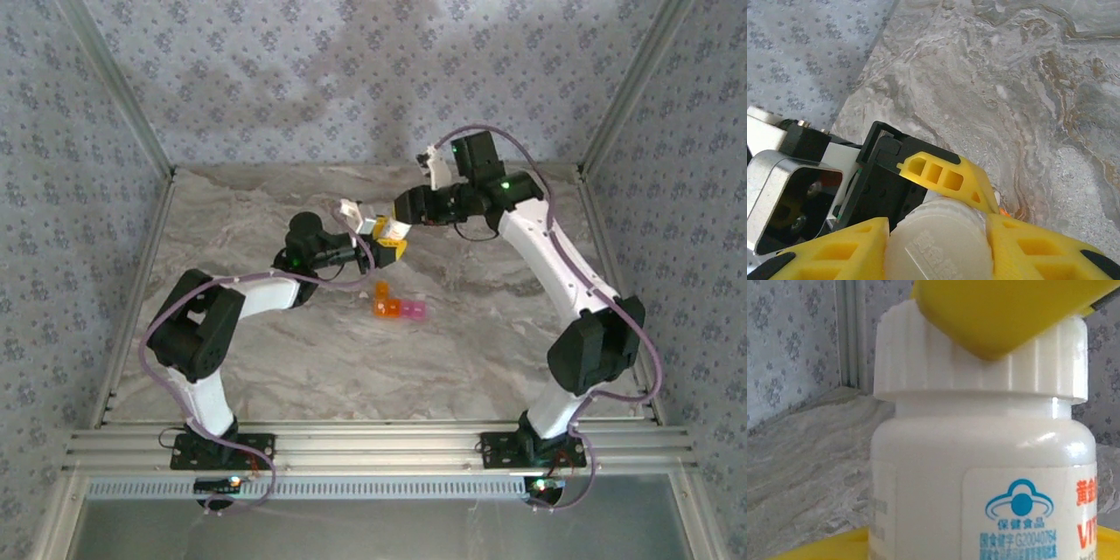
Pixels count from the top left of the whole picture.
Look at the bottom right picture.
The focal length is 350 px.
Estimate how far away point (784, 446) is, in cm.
49.7
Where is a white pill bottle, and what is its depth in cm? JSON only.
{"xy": [983, 489], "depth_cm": 5.3}
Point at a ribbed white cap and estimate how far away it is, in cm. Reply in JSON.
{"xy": [968, 377], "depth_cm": 5.6}
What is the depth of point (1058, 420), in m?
0.061
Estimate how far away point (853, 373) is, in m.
0.746
